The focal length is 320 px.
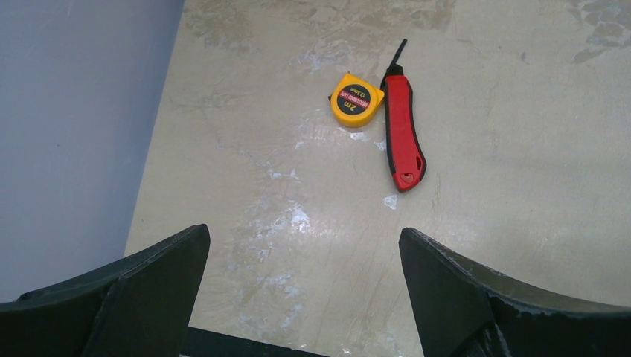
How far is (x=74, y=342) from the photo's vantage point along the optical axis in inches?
2.63

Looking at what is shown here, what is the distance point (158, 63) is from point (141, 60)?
0.078ft

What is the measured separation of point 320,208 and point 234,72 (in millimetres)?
230

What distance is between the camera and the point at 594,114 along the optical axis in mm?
351

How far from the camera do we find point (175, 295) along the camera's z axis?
0.113m

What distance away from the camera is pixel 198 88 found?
45.5 centimetres

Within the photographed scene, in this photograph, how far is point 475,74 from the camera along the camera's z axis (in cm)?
38.5

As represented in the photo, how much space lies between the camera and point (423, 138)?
38.1 centimetres

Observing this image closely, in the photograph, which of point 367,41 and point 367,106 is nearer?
point 367,106

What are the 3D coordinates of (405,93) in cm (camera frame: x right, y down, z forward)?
(10.2, -10.2, 37.8)

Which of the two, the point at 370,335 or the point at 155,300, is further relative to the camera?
the point at 370,335

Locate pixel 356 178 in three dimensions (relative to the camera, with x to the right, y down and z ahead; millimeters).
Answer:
(45, -1, 387)

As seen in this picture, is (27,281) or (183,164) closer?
(27,281)

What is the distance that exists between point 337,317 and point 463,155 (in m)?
0.234

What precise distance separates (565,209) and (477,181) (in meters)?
0.092

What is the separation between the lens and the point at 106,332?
0.077m

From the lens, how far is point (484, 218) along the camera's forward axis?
1.152 feet

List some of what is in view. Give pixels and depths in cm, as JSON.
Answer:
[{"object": "yellow tape measure", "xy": [356, 100], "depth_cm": 38.4}, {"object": "red folding knife", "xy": [403, 134], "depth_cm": 36.6}]
